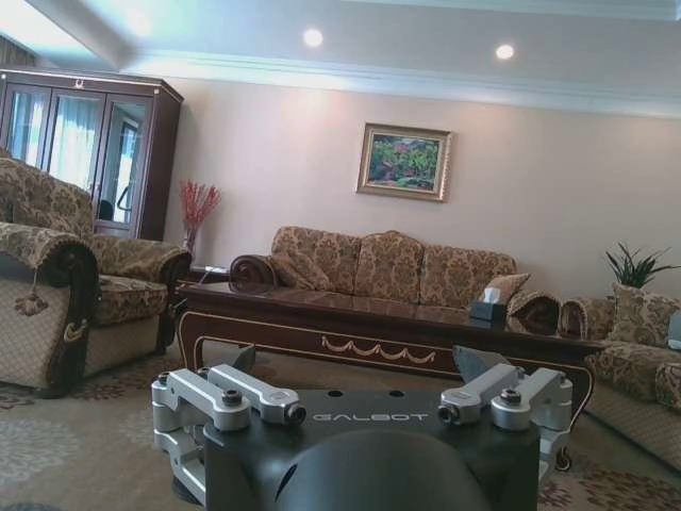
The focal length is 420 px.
What depth would a depth sensor at the camera report for the table at (372, 326)? Give it in feet.
About 5.3 ft
What depth would a depth sensor at the camera report for the spot at pixel (454, 151)? Give it in feet.
About 12.0 ft
What depth would a depth sensor at the camera report for the tissue box at (490, 306)? Give it in feet.
About 6.3 ft
What depth would a depth sensor at the camera report for the spot at pixel (468, 327)? Give it in feet.
About 5.2 ft
